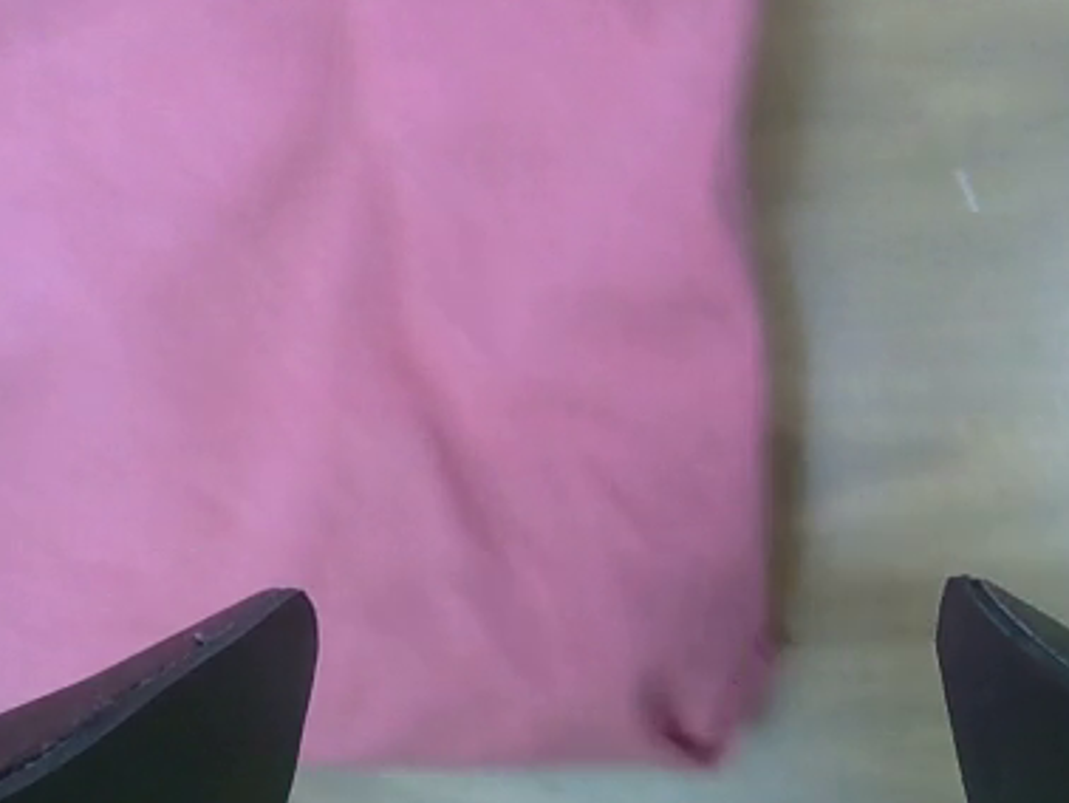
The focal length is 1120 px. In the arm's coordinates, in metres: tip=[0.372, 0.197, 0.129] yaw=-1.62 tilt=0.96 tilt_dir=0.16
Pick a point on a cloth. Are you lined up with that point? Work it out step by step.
Cloth: pixel (264, 227)
Spot straight below the gripper: (763, 581)
Offset right in the picture ≈ -0.122 m
Offset up in the picture ≈ 0.086 m
Picture right, in the arm's axes = (cos(yaw), sin(yaw)) = (cos(-1.62), sin(-1.62)) = (-0.049, -0.999)
Picture up, in the arm's axes = (-sin(yaw), cos(yaw)) = (0.999, -0.049)
Move = offset right * picture right + offset up * picture up = -0.122 * (-0.049, -0.999) + 0.086 * (0.999, -0.049) = (0.092, 0.118) m
Goal = tip + move = (0.372, 0.197) + (0.092, 0.118) = (0.464, 0.315) m
Distance to move = sqrt(0.092^2 + 0.118^2) = 0.150 m
Lined up (within 0.02 m)? 0.150 >= 0.02, so no
